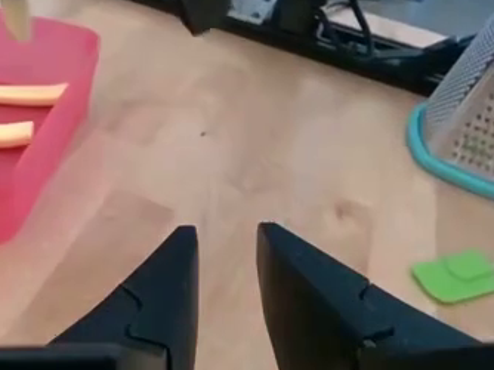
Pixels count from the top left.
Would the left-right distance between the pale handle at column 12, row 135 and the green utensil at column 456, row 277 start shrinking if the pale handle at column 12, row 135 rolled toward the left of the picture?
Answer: no
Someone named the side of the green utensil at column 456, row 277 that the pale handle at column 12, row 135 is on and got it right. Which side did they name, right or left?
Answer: left
